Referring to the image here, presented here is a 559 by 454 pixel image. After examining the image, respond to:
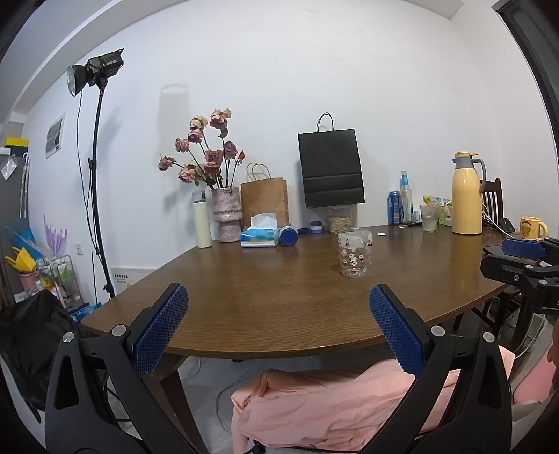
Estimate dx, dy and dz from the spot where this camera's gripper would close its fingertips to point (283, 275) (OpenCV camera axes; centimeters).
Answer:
(1.3, 8.6, 35.5)

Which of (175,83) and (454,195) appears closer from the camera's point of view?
(454,195)

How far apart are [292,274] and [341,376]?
0.256m

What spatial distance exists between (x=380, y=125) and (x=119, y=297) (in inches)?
48.99

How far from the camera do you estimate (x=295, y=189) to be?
3.268ft

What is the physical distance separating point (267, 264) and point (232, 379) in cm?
74.7

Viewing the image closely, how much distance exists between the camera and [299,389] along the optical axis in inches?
11.14

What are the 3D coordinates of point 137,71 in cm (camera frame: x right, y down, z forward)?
(-93.4, -100.1, 92.6)

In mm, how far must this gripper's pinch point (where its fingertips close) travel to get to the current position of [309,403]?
204

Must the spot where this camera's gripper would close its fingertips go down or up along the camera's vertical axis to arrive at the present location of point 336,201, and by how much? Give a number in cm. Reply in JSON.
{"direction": "up", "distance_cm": 12.0}

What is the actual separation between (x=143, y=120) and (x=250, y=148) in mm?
695

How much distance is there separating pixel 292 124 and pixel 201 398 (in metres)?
1.388

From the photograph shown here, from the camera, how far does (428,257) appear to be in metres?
0.453

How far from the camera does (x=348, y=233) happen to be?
437 mm

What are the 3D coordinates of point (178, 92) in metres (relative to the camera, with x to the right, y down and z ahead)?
(-0.557, -0.724, 0.951)

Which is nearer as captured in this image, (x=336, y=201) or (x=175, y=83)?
(x=336, y=201)

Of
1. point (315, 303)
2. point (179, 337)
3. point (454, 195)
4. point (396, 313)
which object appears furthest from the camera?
point (454, 195)

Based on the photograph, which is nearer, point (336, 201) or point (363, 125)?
point (336, 201)

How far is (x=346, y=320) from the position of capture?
0.896 ft

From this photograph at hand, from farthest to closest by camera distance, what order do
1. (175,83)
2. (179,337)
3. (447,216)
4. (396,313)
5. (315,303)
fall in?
(175,83), (447,216), (315,303), (179,337), (396,313)

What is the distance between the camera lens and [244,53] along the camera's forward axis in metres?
0.913

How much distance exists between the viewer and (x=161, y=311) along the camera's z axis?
0.079 meters

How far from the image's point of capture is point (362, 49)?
2.883ft

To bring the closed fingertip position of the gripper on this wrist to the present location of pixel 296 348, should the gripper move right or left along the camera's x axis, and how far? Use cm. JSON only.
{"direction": "right", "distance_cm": 2.2}

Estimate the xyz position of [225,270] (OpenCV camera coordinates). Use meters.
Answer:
(-0.138, 0.128, 0.547)

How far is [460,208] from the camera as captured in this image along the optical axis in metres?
0.582

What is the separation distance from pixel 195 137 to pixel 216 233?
0.465 meters
